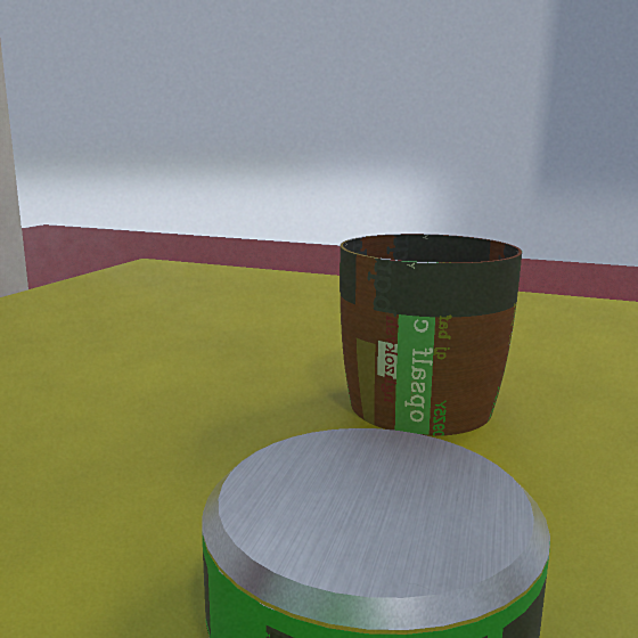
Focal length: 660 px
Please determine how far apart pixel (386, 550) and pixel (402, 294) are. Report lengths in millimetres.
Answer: 131
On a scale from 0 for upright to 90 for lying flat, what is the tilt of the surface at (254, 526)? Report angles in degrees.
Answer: 90
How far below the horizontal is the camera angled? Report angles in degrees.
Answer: 16
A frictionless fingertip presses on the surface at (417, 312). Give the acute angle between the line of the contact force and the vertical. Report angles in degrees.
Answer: 89
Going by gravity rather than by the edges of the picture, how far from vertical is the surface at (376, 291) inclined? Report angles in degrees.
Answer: 1
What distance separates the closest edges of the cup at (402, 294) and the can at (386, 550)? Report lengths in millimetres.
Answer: 63
